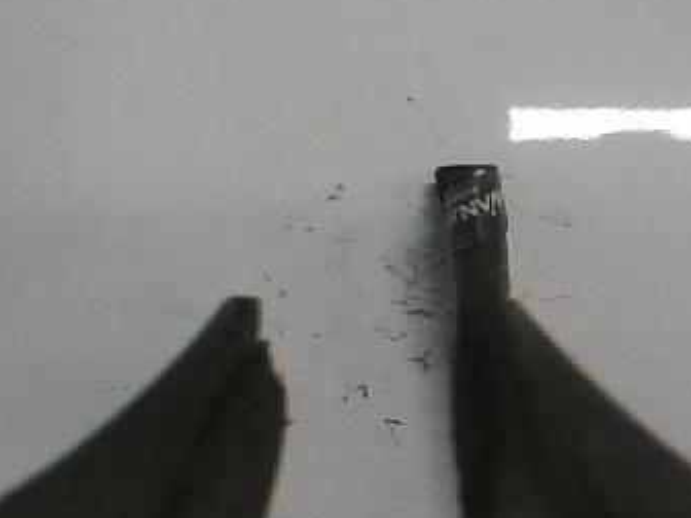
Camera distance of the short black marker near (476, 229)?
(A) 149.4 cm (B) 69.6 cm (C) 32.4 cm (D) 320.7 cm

C

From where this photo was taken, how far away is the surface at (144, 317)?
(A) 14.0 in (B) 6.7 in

A

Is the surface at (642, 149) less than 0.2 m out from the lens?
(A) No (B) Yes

A

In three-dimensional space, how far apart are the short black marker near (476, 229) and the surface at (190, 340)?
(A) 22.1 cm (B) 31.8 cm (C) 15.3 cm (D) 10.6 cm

D

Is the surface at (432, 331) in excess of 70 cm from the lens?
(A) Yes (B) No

B

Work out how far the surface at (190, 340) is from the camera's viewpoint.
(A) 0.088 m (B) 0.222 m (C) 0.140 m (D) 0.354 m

D

